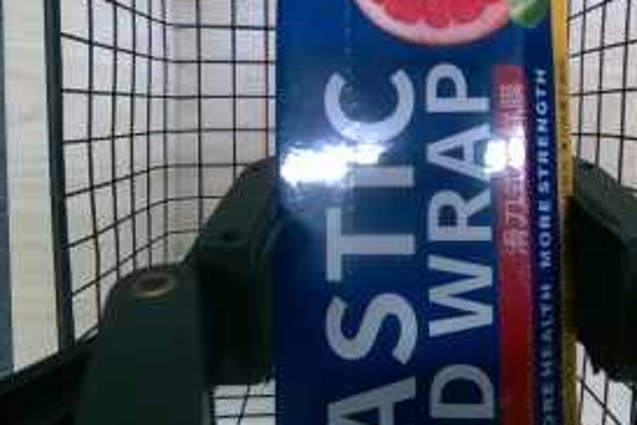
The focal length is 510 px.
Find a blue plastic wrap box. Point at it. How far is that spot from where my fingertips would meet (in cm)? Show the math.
Where the fingertips would meet: at (412, 192), depth ≈ 11.4 cm
Blue plastic wrap box: at (416, 169), depth ≈ 7.9 cm
Ahead = object depth - fingertip depth = 7.9 - 11.4 = -3.5 cm
Right of the fingertips ≈ -0.2 cm
Down from the fingertips ≈ -0.6 cm
Total distance = √(ahead² + right² + down²) = √((-3.5)² + (-0.2)² + (-0.6)²) = 3.6 cm
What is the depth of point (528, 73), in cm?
7.9
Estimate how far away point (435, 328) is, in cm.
7.8
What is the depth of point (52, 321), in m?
0.200
